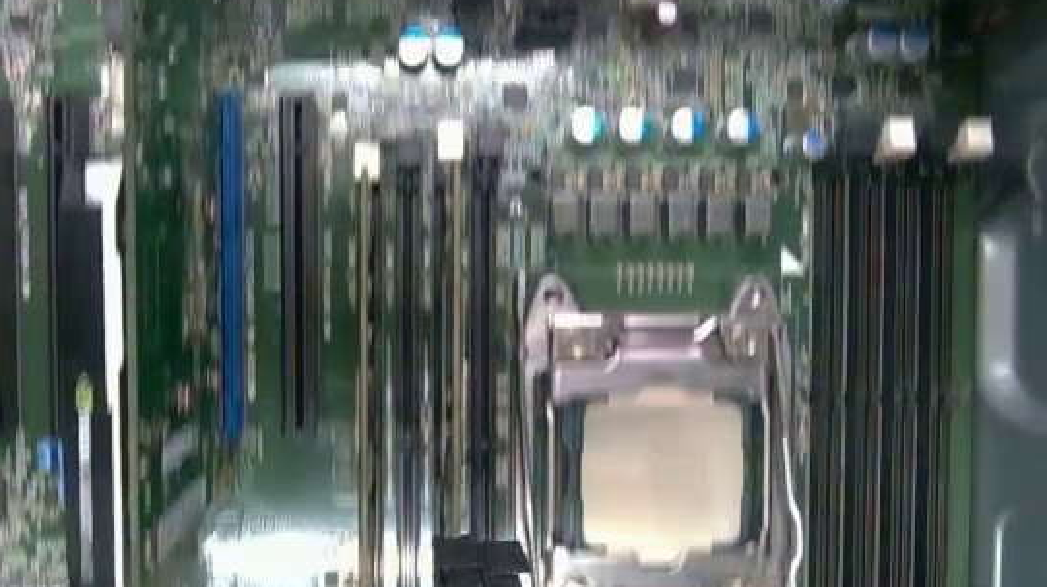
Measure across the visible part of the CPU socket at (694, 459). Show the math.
Physical span ≈ 7.5 cm
Edges: (518, 458), (793, 461)
Apparent span = √((793 - 518)² + (461 - 458)²) = 275 px
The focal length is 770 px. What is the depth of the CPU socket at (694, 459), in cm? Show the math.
Depth = focal length · physical span / apparent span = 770 · 7.5 / 275 = 21.0 cm
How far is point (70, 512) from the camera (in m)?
0.138
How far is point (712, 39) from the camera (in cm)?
20.8
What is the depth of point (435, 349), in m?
0.207
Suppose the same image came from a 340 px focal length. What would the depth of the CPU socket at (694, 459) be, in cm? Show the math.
Depth = focal length · physical span / apparent span = 340 · 7.5 / 275 = 9.3 cm
